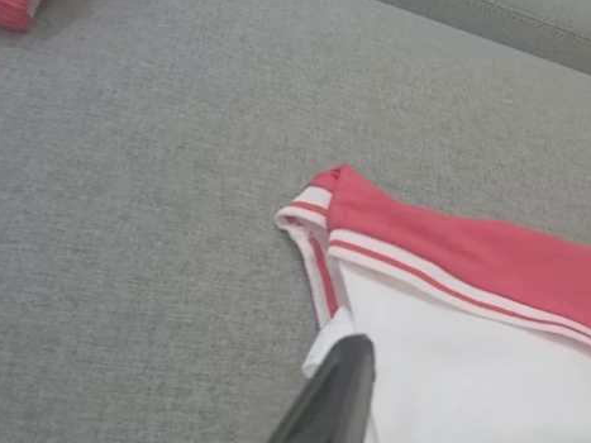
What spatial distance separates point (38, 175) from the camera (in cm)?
24.7

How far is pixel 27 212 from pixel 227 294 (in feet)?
0.223

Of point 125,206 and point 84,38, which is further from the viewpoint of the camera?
point 84,38

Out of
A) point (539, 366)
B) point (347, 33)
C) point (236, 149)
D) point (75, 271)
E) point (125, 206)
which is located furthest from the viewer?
point (347, 33)

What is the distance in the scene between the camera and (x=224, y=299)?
8.70 inches

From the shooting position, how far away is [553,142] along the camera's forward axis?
331 millimetres

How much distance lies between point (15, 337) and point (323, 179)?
11.5 cm

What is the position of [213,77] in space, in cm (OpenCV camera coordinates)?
(-3.3, -6.3, 30.6)

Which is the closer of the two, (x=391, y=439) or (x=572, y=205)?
(x=391, y=439)

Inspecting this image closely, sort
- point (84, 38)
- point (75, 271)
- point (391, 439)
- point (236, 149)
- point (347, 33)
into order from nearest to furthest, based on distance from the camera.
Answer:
point (391, 439) → point (75, 271) → point (236, 149) → point (84, 38) → point (347, 33)

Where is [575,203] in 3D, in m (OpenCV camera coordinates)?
(0.137, -0.012, 0.292)

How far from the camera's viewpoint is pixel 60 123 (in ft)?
0.875

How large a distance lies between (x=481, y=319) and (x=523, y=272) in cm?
3.6

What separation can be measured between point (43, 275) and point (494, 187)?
0.183 meters

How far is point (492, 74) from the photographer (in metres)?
0.382

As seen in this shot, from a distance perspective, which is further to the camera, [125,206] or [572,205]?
[572,205]

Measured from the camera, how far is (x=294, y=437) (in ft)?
0.277

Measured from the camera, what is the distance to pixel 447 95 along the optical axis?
340mm

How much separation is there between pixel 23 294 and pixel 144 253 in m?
0.036

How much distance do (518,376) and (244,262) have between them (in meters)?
0.103

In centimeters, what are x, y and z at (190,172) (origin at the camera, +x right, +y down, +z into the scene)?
(-3.7, -1.7, 25.9)

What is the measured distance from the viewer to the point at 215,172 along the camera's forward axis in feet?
0.856

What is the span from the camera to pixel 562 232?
0.273 metres
